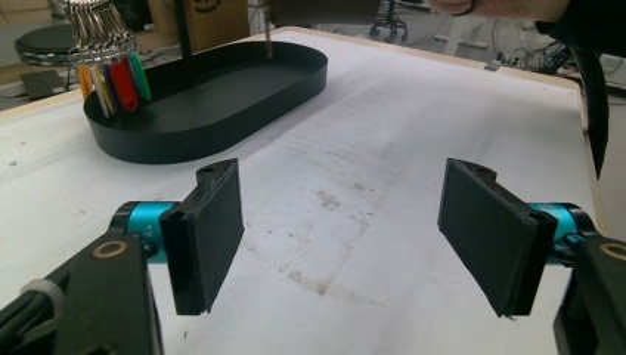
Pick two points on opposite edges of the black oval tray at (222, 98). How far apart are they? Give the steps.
True size: about 25.4 cm
Edge pixels: (97, 137), (327, 66)
Apparent size = sqrt((327 - 97)^2 + (137 - 66)^2) = 241 px
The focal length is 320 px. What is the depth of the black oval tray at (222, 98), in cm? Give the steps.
Distance = focal length * true size / apparent size = 320 * 25.4 / 241 = 33.7 cm
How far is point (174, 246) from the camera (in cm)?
7.4
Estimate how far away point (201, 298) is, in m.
0.08
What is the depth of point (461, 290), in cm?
18.0
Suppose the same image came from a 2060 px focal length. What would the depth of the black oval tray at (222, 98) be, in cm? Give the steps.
Distance = focal length * true size / apparent size = 2060 * 25.4 / 241 = 217.1 cm
